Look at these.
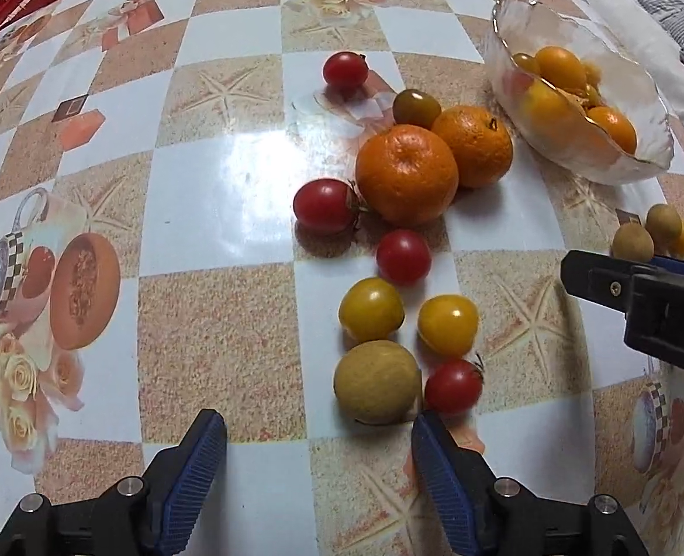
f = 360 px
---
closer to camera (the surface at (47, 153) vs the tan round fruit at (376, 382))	the tan round fruit at (376, 382)
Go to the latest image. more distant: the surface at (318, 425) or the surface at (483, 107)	the surface at (483, 107)
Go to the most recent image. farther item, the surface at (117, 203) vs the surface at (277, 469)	the surface at (117, 203)
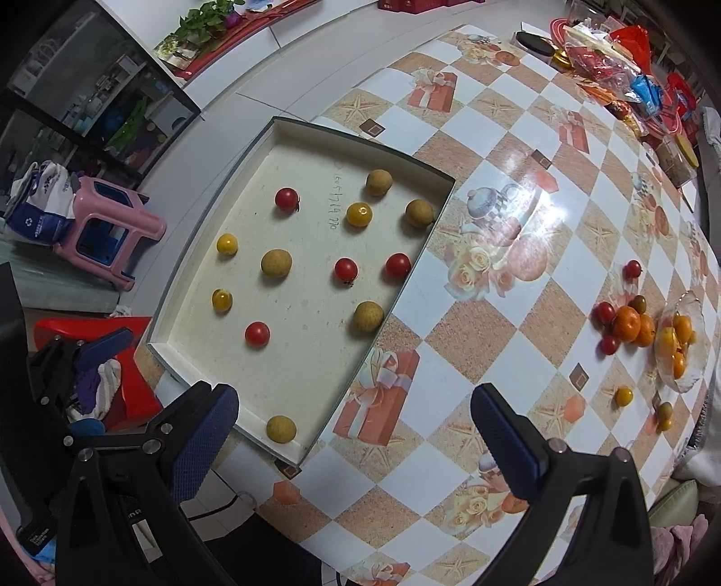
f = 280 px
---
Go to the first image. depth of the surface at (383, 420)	11.0 centimetres
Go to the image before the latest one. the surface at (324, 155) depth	15.4 centimetres
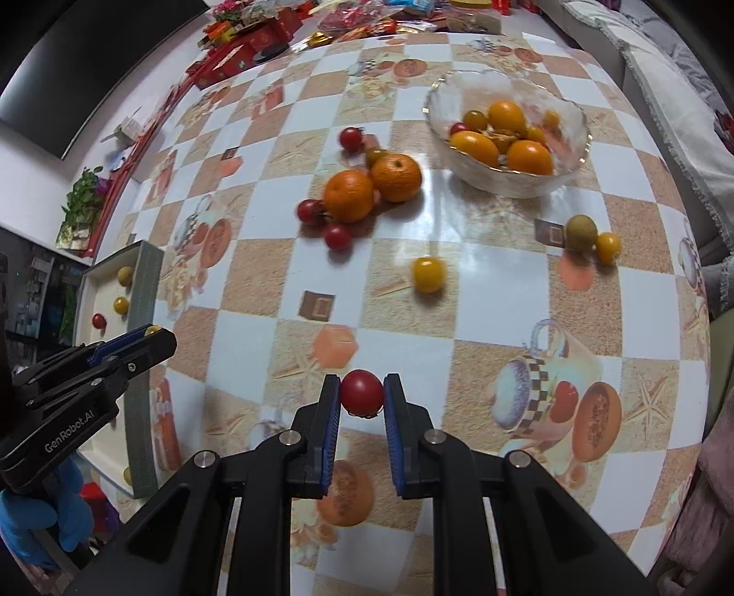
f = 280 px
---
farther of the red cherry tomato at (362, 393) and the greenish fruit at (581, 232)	the greenish fruit
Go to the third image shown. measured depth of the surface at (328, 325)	19.2 centimetres
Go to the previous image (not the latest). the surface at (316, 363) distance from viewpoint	24.6 centimetres
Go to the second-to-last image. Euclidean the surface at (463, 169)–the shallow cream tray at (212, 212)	26.7 centimetres
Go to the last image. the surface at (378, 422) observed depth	16.8 centimetres
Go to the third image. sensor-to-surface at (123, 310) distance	25.7 centimetres
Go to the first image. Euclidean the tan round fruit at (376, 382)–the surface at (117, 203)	13.6 centimetres
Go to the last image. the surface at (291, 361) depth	19.4 centimetres
